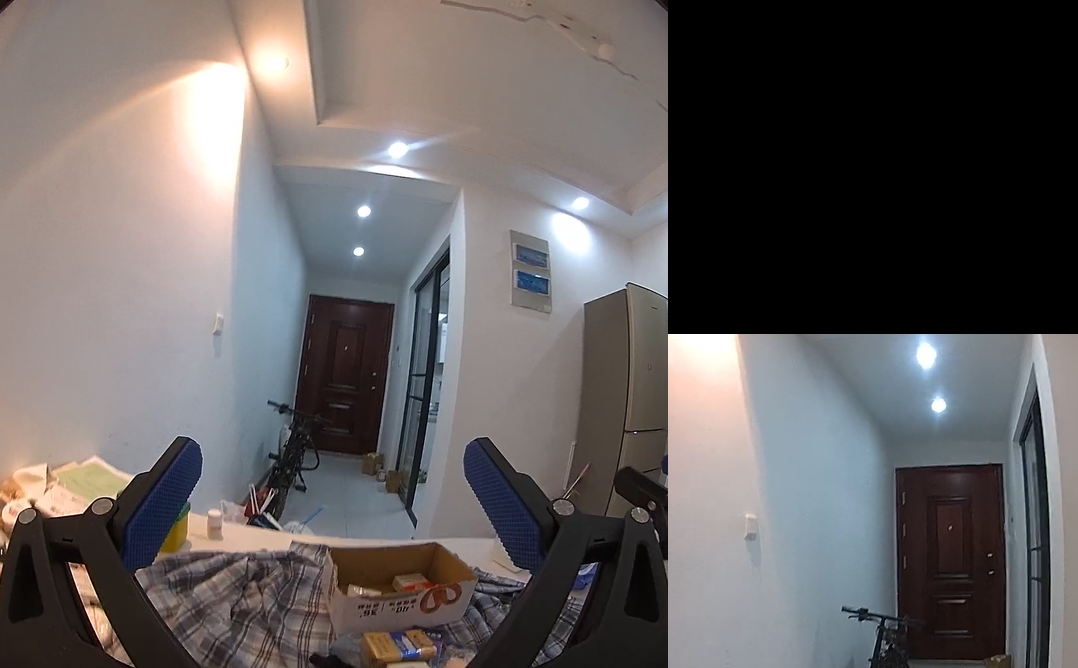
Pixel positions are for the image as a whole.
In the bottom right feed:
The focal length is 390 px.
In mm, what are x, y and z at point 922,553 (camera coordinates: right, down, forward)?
(539, 571, 4239)

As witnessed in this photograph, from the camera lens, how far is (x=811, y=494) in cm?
217.8

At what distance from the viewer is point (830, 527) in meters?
2.449

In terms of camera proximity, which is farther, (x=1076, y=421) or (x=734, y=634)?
(x=1076, y=421)

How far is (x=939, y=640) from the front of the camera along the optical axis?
4.025 metres

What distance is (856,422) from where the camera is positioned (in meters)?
3.095

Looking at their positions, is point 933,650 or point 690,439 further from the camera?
point 933,650

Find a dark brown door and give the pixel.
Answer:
(949,562)

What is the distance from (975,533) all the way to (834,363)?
243.9 centimetres

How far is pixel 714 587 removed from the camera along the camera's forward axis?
128.6cm

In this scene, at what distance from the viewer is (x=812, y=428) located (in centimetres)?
223.3

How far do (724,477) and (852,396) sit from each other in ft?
5.971

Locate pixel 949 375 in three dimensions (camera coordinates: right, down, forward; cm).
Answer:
(54.3, -93.1, 274.1)

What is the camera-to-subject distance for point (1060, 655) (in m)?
1.394

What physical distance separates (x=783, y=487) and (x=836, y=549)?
0.796 metres

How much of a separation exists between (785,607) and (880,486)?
7.063 ft

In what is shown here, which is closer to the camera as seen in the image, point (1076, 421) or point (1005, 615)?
point (1076, 421)

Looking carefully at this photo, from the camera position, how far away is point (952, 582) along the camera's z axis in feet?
13.486
